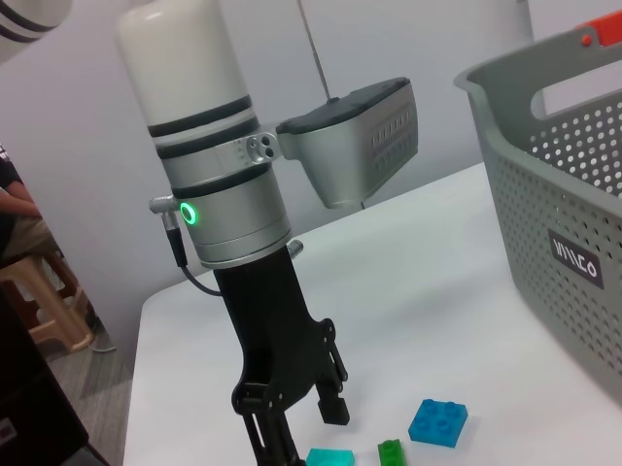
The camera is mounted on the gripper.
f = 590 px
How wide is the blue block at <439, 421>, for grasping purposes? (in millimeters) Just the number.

34

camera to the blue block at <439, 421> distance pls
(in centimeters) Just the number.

40.5

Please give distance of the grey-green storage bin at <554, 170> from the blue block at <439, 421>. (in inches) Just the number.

7.3

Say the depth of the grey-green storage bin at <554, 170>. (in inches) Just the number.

13.5

